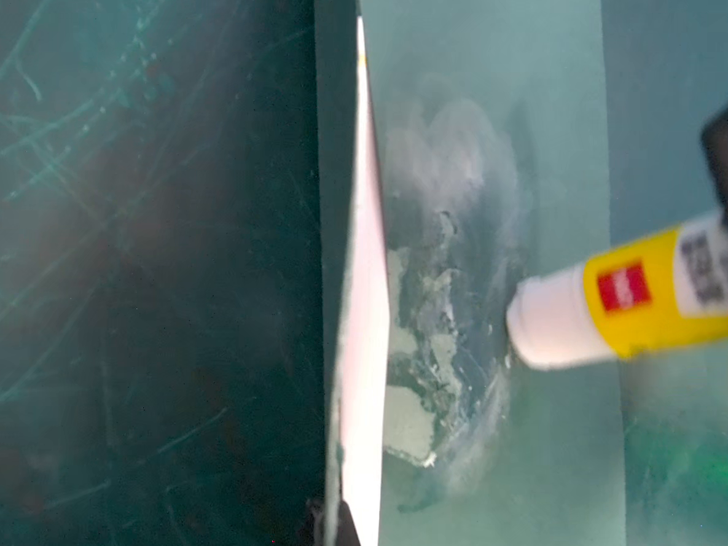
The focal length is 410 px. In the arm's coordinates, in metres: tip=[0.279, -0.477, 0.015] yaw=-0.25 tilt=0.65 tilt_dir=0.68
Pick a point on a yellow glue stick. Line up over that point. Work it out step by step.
Yellow glue stick: pixel (659, 293)
Where the gripper would land: (325, 498)
Error right in the image ≈ 0.062 m
Error up in the image ≈ 0.045 m
Image right, in the arm's axes = (cos(yaw), sin(yaw)) = (cos(-0.25), sin(-0.25)) = (0.969, -0.247)
Image up, in the arm's axes = (-sin(yaw), cos(yaw)) = (0.247, 0.969)
Move = error right · image right + error up · image up = 0.062 · (0.969, -0.247) + 0.045 · (0.247, 0.969) = (0.071, 0.028) m
New position = tip + move = (0.279, -0.477) + (0.071, 0.028) = (0.350, -0.449) m
Distance to move = √(0.071² + 0.028²) = 0.076 m
Already lined up (within 0.02 m)? 0.076 ≥ 0.02, so no
